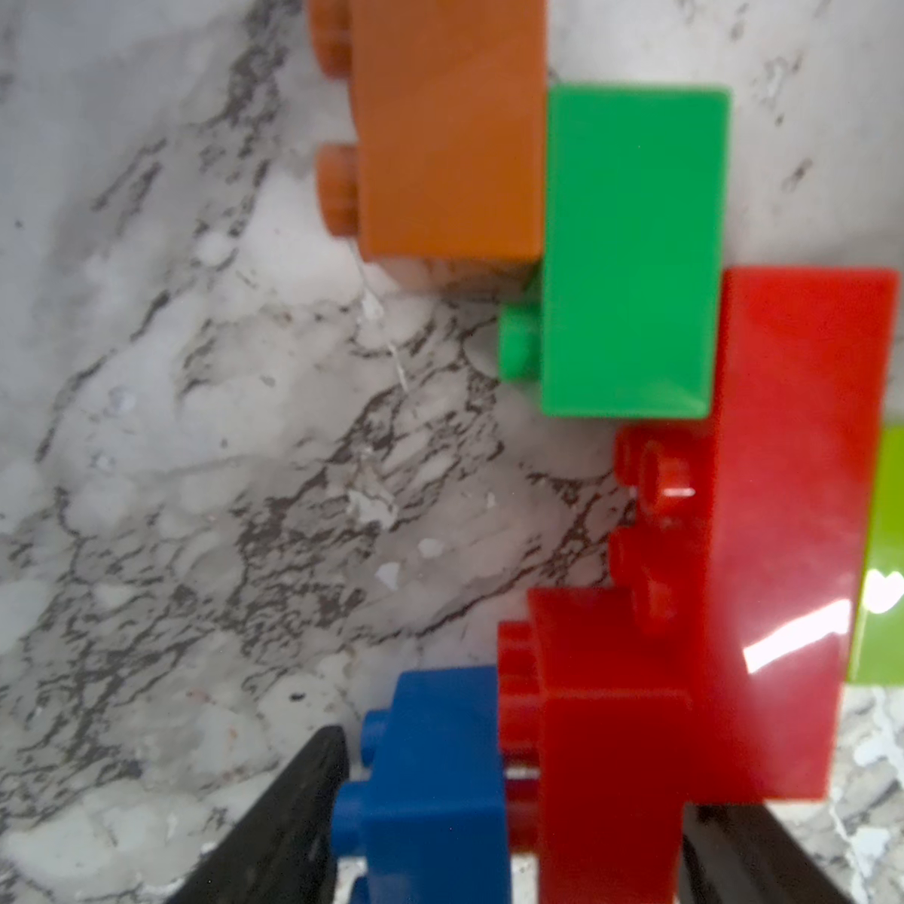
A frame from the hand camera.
Prompt: Check whether the small red brick at x=602, y=751 sits less than 9 cm away from the jaw tips.
Response: yes

